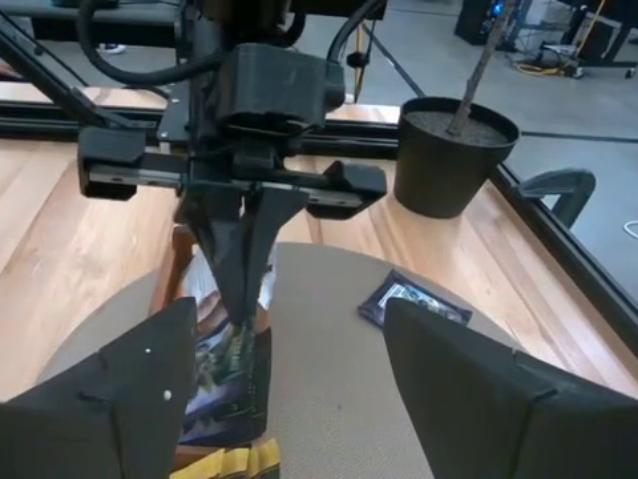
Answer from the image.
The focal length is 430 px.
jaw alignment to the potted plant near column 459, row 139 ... right by 0.195 m; up by 0.001 m
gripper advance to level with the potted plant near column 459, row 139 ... 0.350 m
